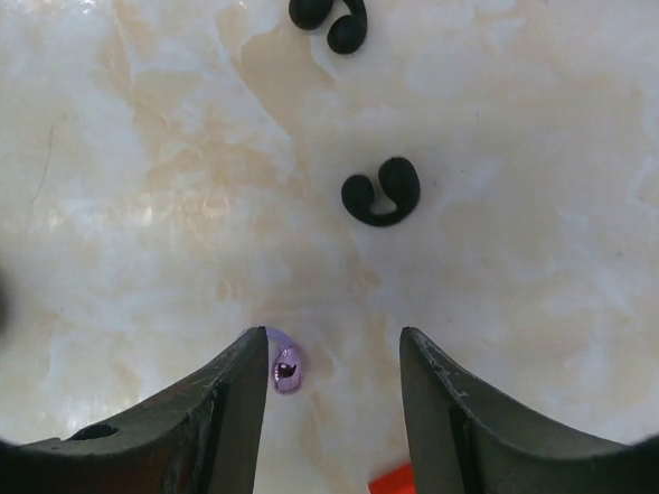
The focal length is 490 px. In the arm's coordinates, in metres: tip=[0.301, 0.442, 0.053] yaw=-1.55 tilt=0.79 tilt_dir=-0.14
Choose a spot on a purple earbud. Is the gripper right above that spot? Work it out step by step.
Purple earbud: pixel (285, 370)
Spot straight below the gripper: (323, 320)
Error right in the picture ~ -0.013 m
Error up in the picture ~ -0.019 m
Picture right, in the arm's axes = (cos(yaw), sin(yaw)) = (cos(-1.55), sin(-1.55)) = (0.021, -1.000)
Picture up, in the arm's axes = (-sin(yaw), cos(yaw)) = (1.000, 0.021)
Move = error right * picture right + error up * picture up = -0.013 * (0.021, -1.000) + (-0.019) * (1.000, 0.021) = (-0.019, 0.013) m
Goal = tip + move = (0.301, 0.442) + (-0.019, 0.013) = (0.282, 0.455) m
Distance to move = sqrt((-0.019)**2 + 0.013**2) = 0.023 m
Lined up (within 0.02 m)? 0.023 >= 0.02, so no
